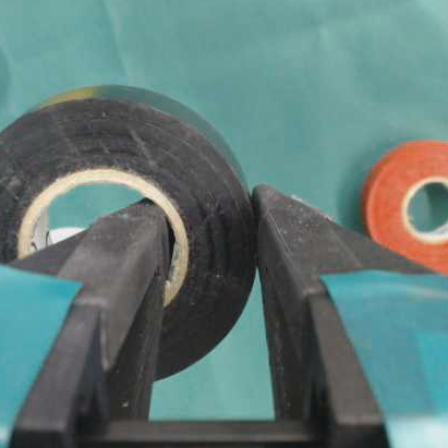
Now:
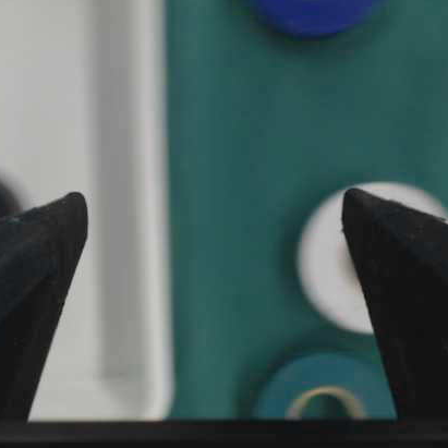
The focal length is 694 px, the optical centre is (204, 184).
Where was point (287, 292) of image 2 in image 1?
hidden
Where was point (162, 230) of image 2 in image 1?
out of view
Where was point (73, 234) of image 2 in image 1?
on the gripper
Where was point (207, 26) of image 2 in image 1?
out of view
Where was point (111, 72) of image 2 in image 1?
out of view
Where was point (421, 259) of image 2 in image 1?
on the gripper
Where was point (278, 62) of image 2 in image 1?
out of view
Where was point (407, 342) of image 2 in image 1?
on the gripper
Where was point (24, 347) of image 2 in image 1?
on the gripper
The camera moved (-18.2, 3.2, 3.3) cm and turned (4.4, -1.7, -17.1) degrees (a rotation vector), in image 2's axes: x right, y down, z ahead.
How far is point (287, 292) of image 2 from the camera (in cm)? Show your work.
In image 1: hidden, so can't triangulate
Estimated depth ≈ 37.6 cm
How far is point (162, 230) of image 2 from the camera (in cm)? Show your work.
In image 1: out of view, so can't triangulate
Estimated depth ≈ 34.6 cm
